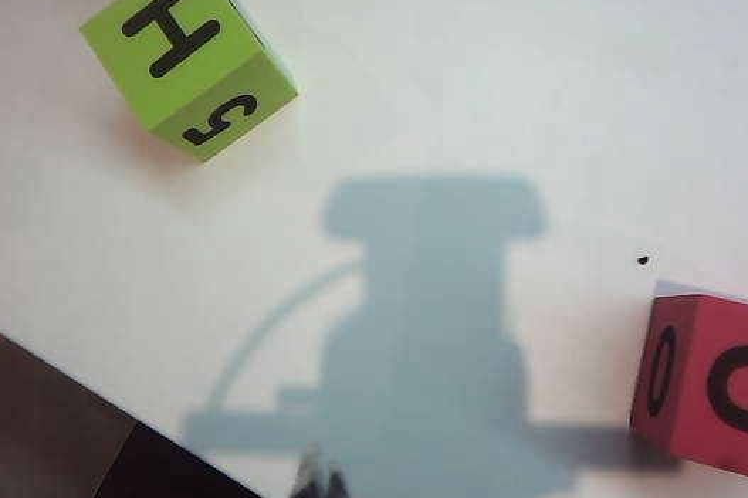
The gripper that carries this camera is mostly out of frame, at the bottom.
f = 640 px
(1) What's the left/right, up/down, in/out move that gets the jaws onto the lime green block seen at (183, 53)? A rough figure will do. Spell it out.
Solution: Seven centimetres to the left / two centimetres up / seventeen centimetres forward.
(2) How far should the hand move laterally to line up with the red block seen at (737, 393)? A rough figure will do. Spell it out.
Solution: Eleven centimetres to the right.
(3) How far must you still advance to be level with the red block seen at (737, 393)? A rough figure will do. Spell it out.
Solution: Eight centimetres.
